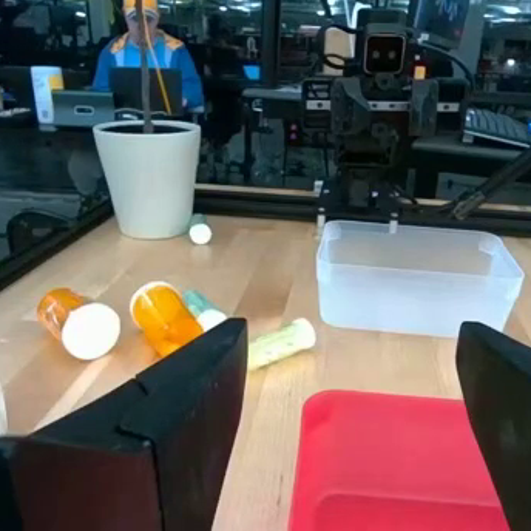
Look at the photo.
Counting only the direction the gripper points, the white cap located at column 91, row 329 is ahead of the jaw tips by 259 millimeters.
The z-distance from the camera to the orange bottle located at column 159, row 314 is 417 millimeters.
Compared with the jaws, the white cap located at column 91, row 329 is off to the left.
The left-right offset of the orange bottle located at column 159, row 314 with respect to the end effector is 137 millimeters left.
